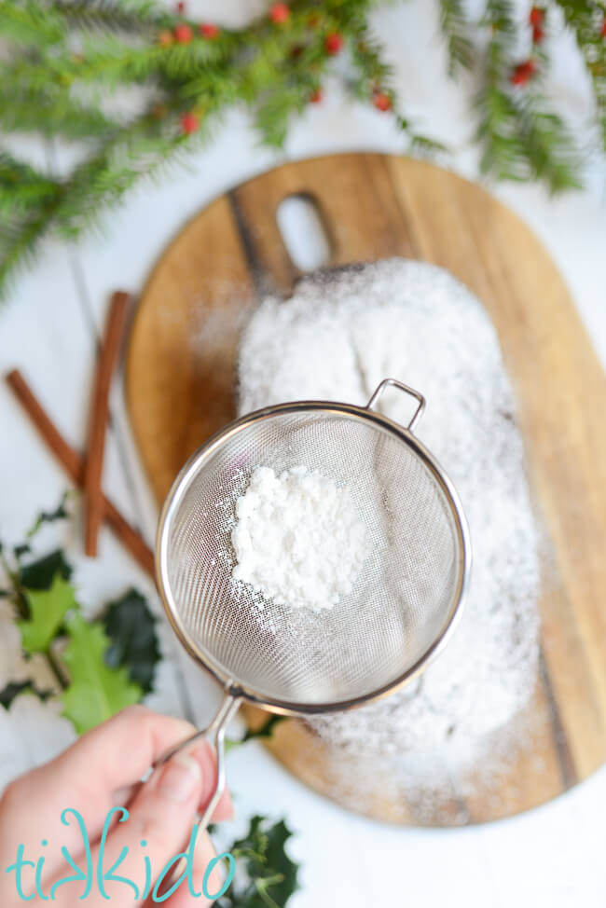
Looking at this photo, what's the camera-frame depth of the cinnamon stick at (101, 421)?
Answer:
Roughly 31.3 cm.
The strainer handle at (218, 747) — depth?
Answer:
Roughly 25.1 cm.
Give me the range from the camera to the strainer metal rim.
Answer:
Roughly 27.0 cm.
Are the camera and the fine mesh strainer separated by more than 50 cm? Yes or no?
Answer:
No.
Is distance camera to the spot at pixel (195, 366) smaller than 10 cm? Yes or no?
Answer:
No.
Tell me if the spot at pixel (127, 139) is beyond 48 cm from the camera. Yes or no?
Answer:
No.
